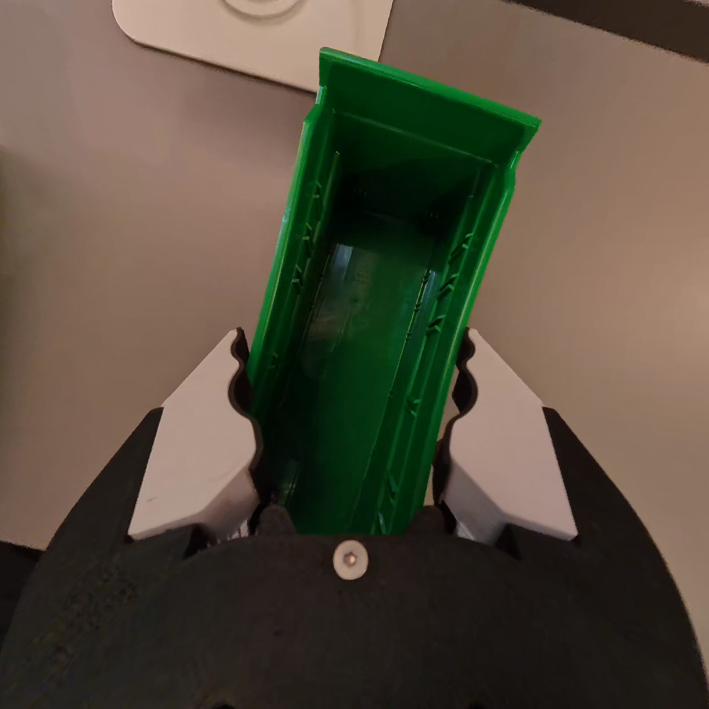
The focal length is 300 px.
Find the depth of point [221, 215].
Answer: 0.264 m
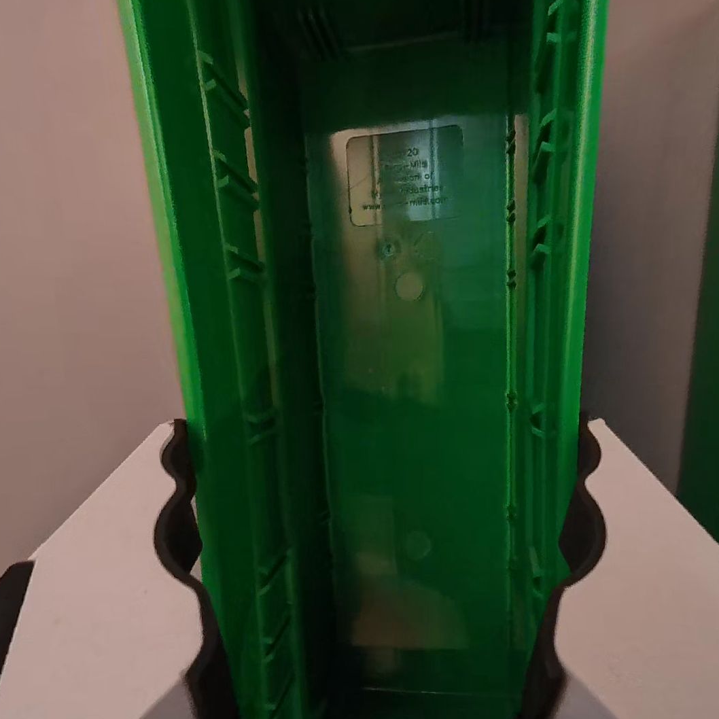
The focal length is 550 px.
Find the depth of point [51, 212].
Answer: 0.311 m
